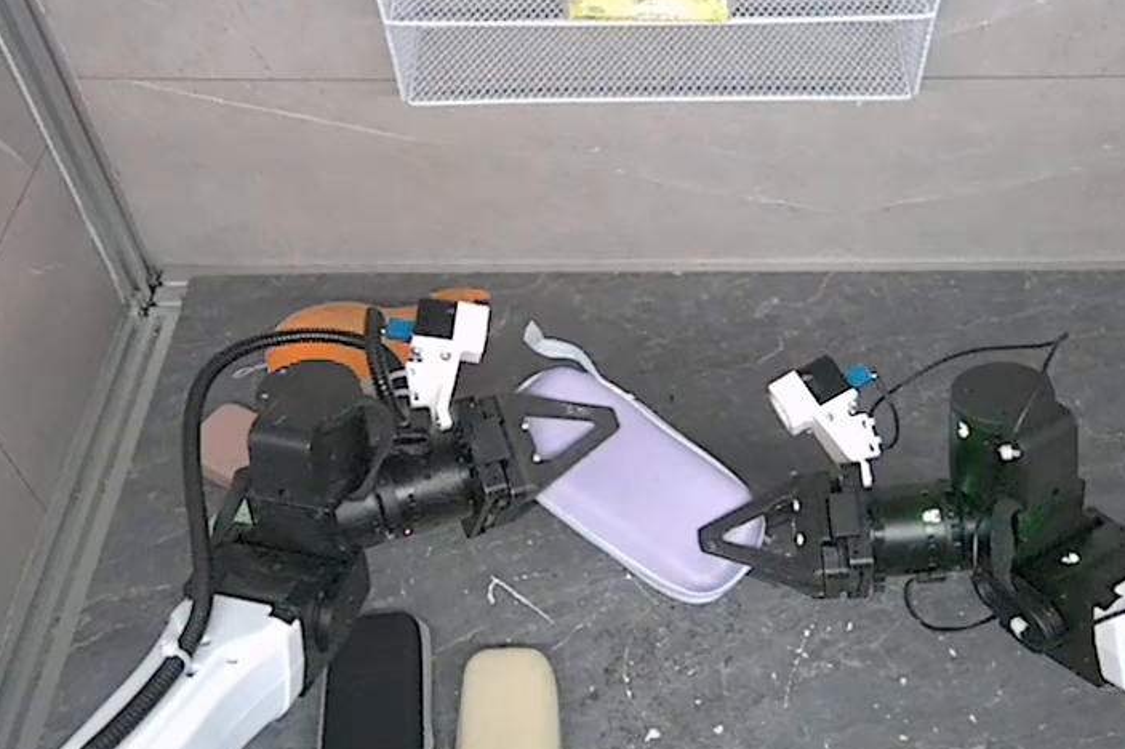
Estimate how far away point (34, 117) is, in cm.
107.7
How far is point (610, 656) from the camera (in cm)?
95.8
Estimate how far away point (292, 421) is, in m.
0.614
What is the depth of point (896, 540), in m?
0.690
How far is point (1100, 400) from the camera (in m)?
1.126
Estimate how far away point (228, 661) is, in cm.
55.6
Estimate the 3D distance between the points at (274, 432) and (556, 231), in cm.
65.5
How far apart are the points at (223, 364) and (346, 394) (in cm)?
12.6
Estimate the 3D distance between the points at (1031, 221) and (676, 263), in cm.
37.3
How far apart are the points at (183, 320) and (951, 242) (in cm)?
80.6
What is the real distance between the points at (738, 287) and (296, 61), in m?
0.485
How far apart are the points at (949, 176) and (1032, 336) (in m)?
0.184
